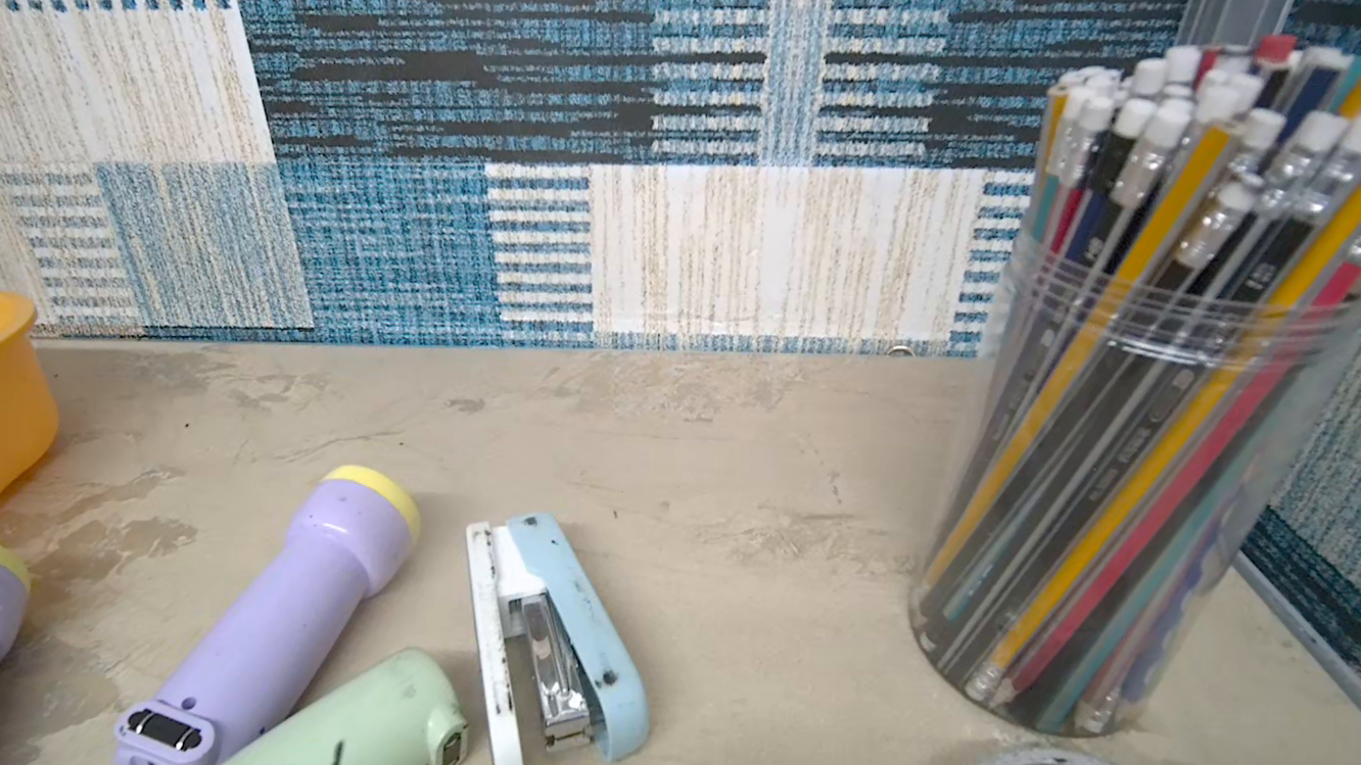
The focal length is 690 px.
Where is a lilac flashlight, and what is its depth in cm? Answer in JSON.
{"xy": [251, 666], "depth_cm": 22.9}
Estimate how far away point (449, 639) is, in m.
0.275
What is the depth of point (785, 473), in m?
0.359
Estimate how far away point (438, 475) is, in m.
0.358
